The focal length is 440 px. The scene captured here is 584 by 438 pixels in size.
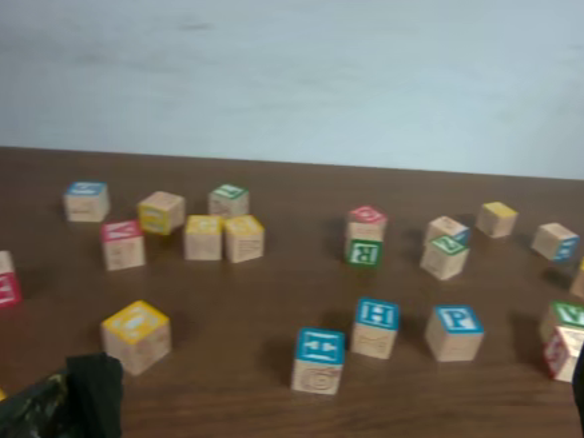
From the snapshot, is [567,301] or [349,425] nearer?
[349,425]

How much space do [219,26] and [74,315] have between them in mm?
371

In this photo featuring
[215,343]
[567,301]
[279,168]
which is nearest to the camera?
[215,343]

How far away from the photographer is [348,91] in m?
0.588

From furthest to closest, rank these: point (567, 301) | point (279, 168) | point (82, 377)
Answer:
point (279, 168), point (567, 301), point (82, 377)

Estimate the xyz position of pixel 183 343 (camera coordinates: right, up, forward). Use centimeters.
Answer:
(-7.8, -9.1, 32.6)

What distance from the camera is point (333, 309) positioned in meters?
0.370

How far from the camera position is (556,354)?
1.045ft

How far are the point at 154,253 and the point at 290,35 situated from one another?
31.8 cm

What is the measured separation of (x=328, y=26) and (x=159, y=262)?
0.354 m

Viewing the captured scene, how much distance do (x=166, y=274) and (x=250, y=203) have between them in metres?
0.154

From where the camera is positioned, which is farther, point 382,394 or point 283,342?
point 283,342

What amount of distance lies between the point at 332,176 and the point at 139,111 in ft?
0.871

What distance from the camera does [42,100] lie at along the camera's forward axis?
56.6 cm

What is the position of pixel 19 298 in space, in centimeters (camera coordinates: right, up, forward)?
(-20.6, -6.0, 34.9)

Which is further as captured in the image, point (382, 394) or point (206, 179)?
point (206, 179)

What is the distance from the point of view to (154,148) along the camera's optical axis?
60.9 centimetres

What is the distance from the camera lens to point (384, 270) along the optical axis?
0.424 m

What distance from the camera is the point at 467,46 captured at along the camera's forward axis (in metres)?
0.567

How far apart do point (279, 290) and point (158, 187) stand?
229 mm

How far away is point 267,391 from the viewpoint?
0.294 metres

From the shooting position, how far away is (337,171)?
62.4cm

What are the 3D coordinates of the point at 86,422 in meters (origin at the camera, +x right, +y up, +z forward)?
(-0.039, -0.039, 0.086)
